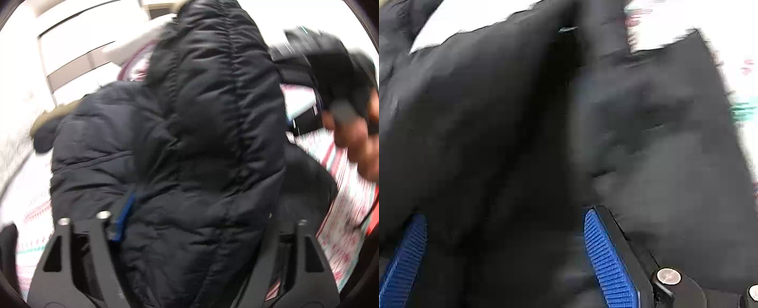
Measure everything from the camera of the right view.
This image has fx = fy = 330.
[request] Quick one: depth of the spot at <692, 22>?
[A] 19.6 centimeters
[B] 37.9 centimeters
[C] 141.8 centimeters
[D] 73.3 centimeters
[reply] [A] 19.6 centimeters
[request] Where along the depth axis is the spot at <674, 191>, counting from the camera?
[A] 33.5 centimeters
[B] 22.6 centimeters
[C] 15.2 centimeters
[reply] [C] 15.2 centimeters
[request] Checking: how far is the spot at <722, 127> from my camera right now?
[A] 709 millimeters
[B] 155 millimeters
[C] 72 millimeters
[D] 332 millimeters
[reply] [B] 155 millimeters
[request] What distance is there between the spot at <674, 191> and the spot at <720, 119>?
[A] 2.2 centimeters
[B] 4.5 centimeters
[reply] [B] 4.5 centimeters
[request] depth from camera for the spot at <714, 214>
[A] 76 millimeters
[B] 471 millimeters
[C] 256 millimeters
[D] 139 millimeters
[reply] [D] 139 millimeters
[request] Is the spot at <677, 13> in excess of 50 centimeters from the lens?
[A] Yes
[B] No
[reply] [B] No
